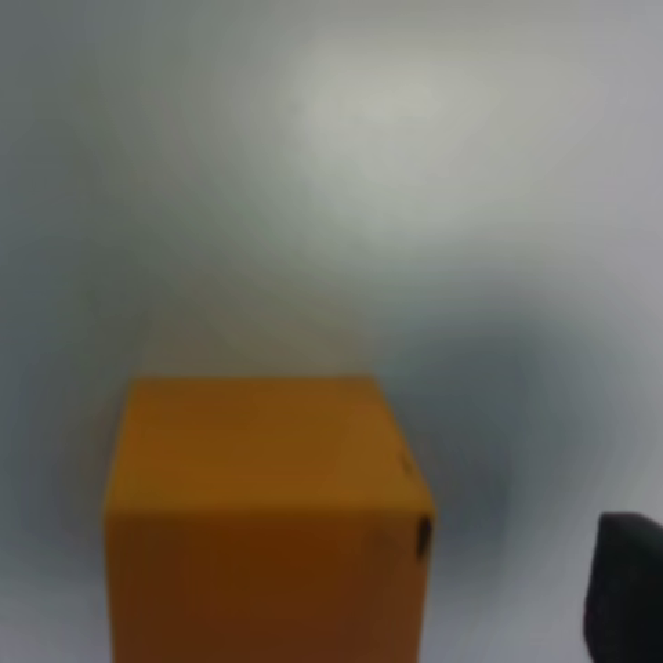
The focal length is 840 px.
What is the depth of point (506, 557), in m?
0.16
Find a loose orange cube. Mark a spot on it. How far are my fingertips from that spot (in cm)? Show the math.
Where the fingertips would meet: pixel (280, 540), depth ≈ 12.4 cm
Loose orange cube: pixel (265, 510), depth ≈ 11.0 cm
Ahead = object depth - fingertip depth = 11.0 - 12.4 = -1.4 cm
Right of the fingertips ≈ -0.2 cm
Down from the fingertips ≈ -0.7 cm
Straight-line distance = √(ahead² + right² + down²) = √((-1.4)² + (-0.2)² + (-0.7)²) = 1.6 cm
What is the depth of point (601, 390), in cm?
15.0
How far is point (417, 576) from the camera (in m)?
0.11
